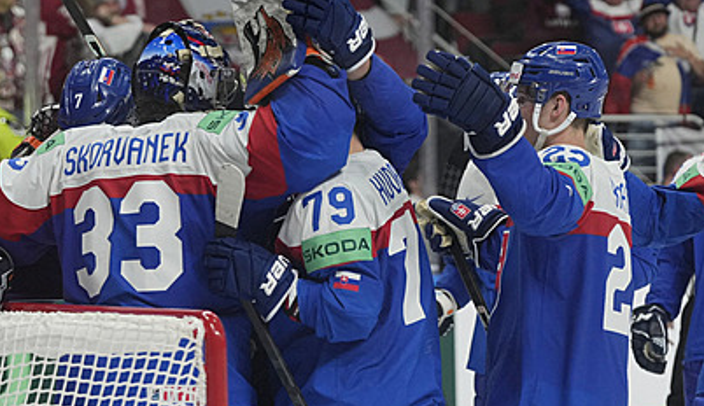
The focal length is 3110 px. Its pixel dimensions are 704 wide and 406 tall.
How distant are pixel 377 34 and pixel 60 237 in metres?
9.46

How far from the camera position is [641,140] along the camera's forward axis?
15.1m

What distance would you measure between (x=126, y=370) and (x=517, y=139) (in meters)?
0.71

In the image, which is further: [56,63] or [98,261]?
[56,63]

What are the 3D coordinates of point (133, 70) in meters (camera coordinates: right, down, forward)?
(-0.38, -0.23, 5.49)

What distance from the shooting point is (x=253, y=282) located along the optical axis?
4918 mm

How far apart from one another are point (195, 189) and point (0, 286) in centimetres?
44

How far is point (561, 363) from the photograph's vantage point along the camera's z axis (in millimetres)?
5428

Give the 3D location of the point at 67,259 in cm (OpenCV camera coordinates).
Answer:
(-49, 10, 535)

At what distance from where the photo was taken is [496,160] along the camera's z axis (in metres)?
4.90

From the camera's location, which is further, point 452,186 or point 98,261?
point 452,186

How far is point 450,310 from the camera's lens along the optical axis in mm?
6796

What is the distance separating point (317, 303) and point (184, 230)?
0.29m

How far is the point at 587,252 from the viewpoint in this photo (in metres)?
5.46

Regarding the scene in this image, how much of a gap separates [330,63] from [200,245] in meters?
0.37

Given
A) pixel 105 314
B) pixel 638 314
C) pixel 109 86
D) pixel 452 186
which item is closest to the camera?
pixel 105 314

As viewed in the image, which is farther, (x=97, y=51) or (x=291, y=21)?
(x=97, y=51)

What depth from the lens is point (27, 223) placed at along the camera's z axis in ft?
17.9

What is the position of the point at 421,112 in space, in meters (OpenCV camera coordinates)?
(0.12, -0.16, 5.59)

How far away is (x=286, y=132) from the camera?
502cm

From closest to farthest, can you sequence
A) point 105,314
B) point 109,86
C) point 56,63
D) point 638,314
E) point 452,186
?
1. point 105,314
2. point 109,86
3. point 638,314
4. point 452,186
5. point 56,63

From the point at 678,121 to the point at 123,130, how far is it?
10.0m

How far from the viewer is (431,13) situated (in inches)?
575
